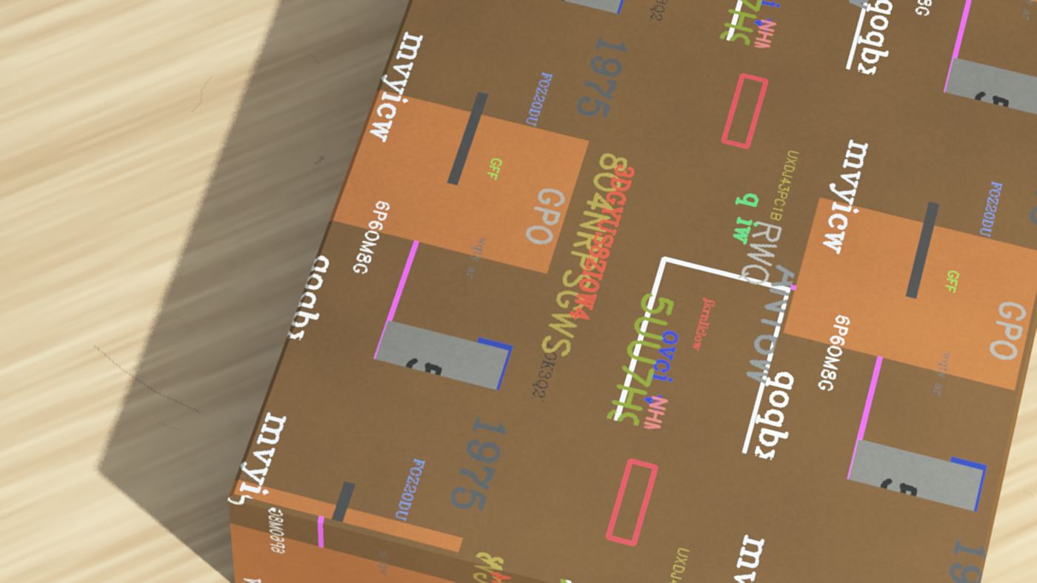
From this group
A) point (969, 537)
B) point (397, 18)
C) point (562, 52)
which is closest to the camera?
point (969, 537)

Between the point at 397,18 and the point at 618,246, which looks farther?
the point at 397,18

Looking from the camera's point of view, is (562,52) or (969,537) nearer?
(969,537)

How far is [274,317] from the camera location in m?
0.60

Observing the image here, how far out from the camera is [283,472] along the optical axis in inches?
21.53

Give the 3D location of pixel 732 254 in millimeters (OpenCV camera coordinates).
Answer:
(38, -6, 573)

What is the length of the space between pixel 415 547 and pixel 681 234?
77 mm

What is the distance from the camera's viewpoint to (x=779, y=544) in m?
0.54

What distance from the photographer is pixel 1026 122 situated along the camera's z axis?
59.0cm

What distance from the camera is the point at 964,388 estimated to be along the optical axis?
560 mm

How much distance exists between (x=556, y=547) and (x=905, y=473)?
0.200 feet

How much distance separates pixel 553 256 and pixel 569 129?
27mm

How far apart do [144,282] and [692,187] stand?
10.5 centimetres

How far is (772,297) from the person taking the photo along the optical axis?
568 millimetres

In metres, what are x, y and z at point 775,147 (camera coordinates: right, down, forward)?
(0.046, -0.026, 0.585)

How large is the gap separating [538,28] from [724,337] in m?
0.07

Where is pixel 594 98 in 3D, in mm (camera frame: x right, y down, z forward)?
(14, -35, 589)

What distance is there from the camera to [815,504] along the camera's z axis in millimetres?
547

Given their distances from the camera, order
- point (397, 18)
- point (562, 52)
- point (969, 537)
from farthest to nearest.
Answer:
point (397, 18)
point (562, 52)
point (969, 537)

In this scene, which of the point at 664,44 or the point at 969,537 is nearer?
the point at 969,537

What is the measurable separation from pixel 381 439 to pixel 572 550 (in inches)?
1.50

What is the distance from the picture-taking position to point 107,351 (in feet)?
1.96

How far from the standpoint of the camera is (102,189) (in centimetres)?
61.6
